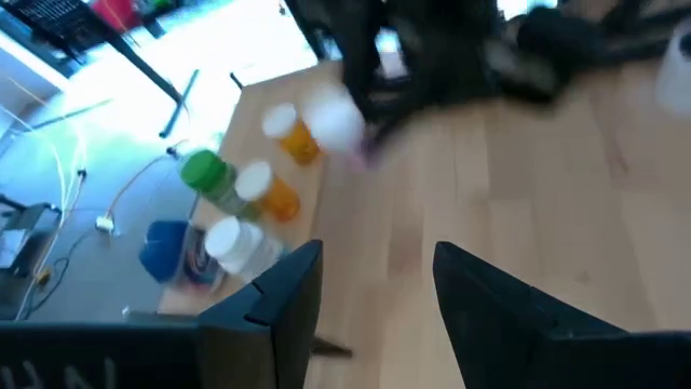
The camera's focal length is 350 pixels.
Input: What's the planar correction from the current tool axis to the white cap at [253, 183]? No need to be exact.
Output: You'd move 11 cm left and 5 cm down.
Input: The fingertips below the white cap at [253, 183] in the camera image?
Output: Yes.
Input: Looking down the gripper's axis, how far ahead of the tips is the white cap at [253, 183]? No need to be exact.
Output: The white cap at [253, 183] is 25 cm ahead.
